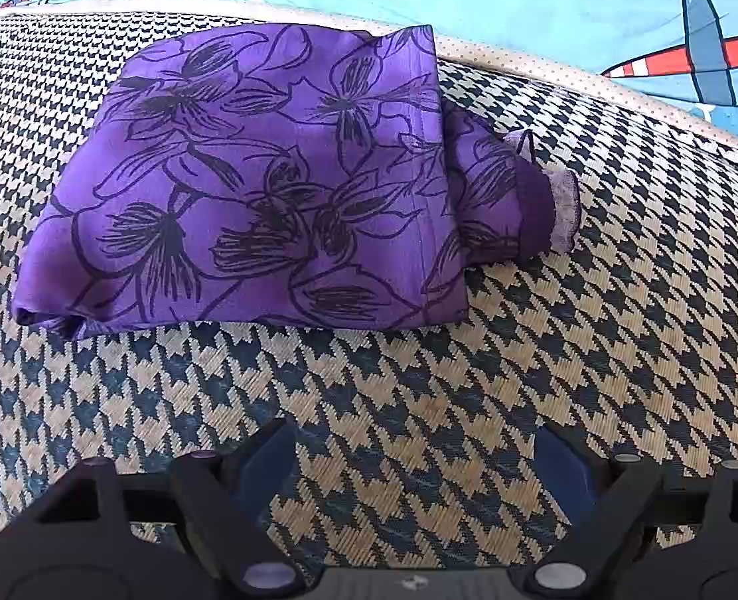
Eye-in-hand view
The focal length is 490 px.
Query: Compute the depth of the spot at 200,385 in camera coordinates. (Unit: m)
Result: 0.214 metres
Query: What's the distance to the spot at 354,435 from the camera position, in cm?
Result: 20.0 centimetres
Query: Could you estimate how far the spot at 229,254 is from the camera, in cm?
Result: 21.6 centimetres
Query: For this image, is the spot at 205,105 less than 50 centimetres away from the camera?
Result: yes
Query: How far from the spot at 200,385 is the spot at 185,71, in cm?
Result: 22.4 centimetres
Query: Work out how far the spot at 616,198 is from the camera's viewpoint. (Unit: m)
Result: 0.297 metres
